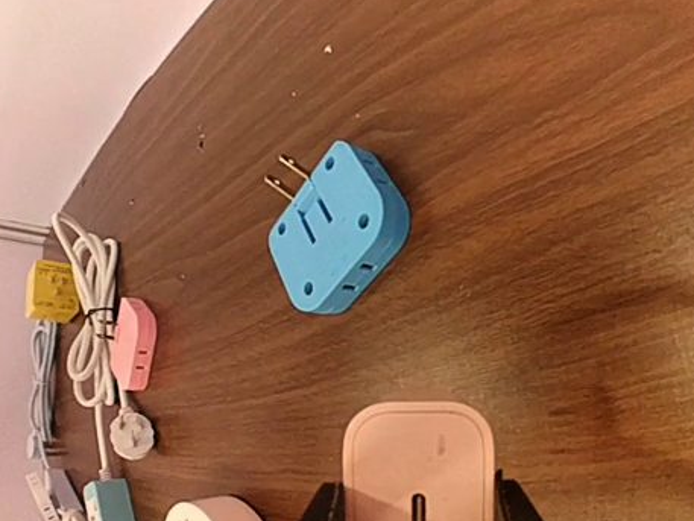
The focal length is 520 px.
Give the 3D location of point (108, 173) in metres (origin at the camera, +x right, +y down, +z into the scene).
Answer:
(-0.275, -0.095, 0.544)

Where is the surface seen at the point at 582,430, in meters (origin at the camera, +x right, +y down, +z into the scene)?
(0.070, 0.053, 0.140)

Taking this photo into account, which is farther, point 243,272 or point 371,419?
point 243,272

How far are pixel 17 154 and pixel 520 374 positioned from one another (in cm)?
72.2

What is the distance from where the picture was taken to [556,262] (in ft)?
0.505

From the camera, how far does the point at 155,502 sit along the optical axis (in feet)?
1.157

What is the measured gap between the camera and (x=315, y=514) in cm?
8.2

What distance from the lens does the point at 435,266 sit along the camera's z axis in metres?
0.190

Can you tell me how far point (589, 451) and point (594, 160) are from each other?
0.300 ft

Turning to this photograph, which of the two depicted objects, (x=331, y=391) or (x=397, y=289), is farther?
(x=331, y=391)

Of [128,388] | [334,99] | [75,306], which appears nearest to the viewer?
[334,99]

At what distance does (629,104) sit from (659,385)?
0.087 metres

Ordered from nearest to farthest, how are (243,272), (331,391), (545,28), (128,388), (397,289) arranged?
(545,28), (397,289), (331,391), (243,272), (128,388)

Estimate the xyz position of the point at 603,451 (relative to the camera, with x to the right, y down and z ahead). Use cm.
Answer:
(7.5, 5.8, 13.3)

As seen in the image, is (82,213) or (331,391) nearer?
(331,391)

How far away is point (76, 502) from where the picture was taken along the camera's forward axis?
1.685ft

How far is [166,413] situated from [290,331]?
0.527 ft

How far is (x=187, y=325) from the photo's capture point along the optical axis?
1.095 feet

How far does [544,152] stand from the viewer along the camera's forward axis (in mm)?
162

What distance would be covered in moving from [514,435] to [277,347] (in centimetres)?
13.4

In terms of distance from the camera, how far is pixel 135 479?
386 mm

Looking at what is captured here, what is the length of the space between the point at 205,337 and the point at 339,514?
0.241 m

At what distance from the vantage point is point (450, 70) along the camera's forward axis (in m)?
0.197
